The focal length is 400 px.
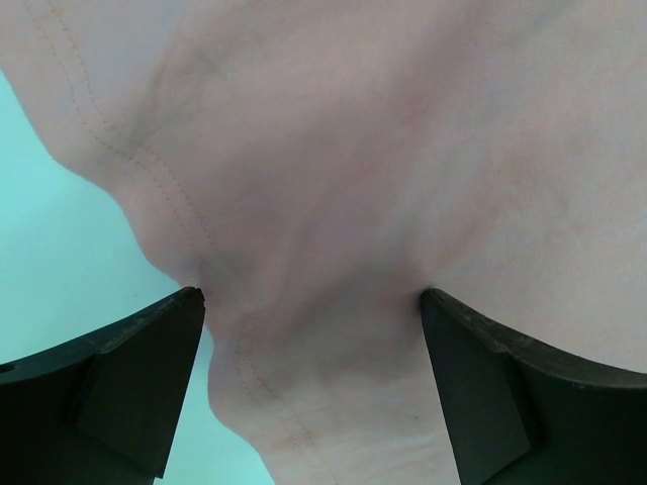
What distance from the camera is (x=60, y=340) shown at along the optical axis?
7.02 inches

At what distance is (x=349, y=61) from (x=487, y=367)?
3.85 inches

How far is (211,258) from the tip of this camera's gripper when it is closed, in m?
0.041

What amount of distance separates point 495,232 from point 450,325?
4.7 centimetres

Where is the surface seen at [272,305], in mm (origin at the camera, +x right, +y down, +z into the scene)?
(-21, 23, 157)

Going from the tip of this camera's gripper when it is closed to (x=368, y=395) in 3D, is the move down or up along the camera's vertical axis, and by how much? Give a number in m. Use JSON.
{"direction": "down", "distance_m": 0.048}

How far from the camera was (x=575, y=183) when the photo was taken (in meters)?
0.132

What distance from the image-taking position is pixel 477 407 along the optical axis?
0.306 feet

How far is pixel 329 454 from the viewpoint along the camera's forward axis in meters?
0.185

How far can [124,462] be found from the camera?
92 millimetres

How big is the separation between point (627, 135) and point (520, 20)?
0.051 metres

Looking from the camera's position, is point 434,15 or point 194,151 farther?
point 194,151

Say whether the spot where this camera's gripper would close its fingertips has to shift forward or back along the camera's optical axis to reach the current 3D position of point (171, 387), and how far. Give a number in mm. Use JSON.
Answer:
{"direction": "back", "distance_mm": 31}

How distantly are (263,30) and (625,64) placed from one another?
11.1cm

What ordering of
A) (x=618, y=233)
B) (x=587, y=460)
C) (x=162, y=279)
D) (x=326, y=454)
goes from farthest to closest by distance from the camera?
1. (x=326, y=454)
2. (x=162, y=279)
3. (x=618, y=233)
4. (x=587, y=460)

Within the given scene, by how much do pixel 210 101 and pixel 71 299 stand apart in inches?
4.25

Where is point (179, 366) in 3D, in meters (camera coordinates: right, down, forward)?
(-0.047, 0.037, 0.125)

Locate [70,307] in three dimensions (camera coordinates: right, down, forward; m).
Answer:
(-0.112, 0.026, 0.172)

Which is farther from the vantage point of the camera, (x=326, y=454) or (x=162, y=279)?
(x=326, y=454)

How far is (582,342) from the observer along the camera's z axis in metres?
0.152

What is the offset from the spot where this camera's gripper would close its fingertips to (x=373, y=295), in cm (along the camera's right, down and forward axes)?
(2.4, 0.2, 0.4)

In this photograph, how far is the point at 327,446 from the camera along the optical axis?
0.602 feet

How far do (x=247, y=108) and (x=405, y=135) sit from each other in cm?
5.4

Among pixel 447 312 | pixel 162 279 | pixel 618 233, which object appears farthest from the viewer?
pixel 162 279

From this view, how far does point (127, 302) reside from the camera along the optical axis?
16.7 centimetres

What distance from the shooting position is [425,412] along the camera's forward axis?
171 mm

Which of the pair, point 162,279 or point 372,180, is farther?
point 162,279
